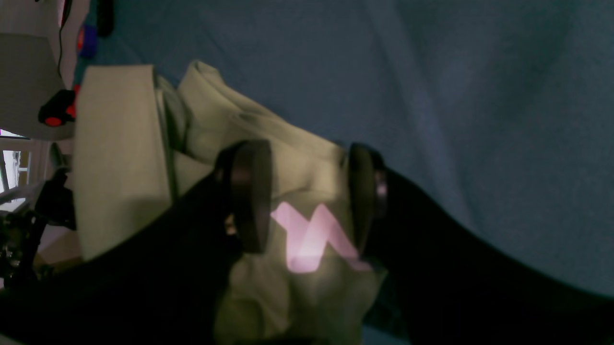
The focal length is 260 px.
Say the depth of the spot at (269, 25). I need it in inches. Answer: Roughly 6.3 in.
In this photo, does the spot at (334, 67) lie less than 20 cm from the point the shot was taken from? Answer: Yes
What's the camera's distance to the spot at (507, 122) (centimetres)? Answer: Somewhere near 9.0 cm.
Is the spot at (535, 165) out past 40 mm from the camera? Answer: Yes
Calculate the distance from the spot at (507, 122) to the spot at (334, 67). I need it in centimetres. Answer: Estimated: 7.8 cm.
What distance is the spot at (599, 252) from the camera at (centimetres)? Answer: Maybe 7.6 cm.
